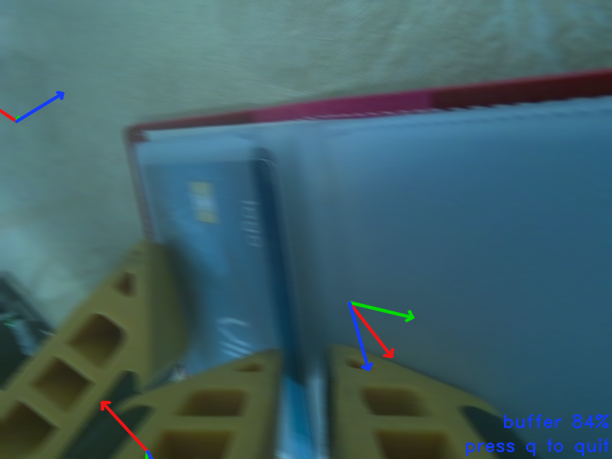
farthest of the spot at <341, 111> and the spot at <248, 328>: the spot at <248, 328>
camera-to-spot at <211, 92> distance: 3.8 inches
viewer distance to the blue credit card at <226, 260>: 3.9 inches
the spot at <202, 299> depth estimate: 4.5 inches
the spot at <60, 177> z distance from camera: 7.3 inches
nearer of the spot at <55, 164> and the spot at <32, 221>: the spot at <55, 164>
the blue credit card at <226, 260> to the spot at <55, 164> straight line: 5.5 inches
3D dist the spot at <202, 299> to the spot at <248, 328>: 0.7 inches
